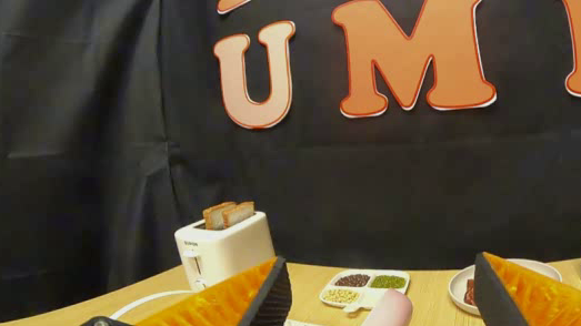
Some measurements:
* **pixel <310, 129> depth value (centimeters):** 84.1
* **farther object (the white toaster | pixel <368, 112>):** pixel <368, 112>
* **pixel <76, 38> camera depth (centimeters):** 89.0
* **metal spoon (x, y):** metal spoon not found
* **small white divided dish visible:** yes
* **less depth (the white bowl-like dish vs pixel <190, 199>):** white bowl-like dish
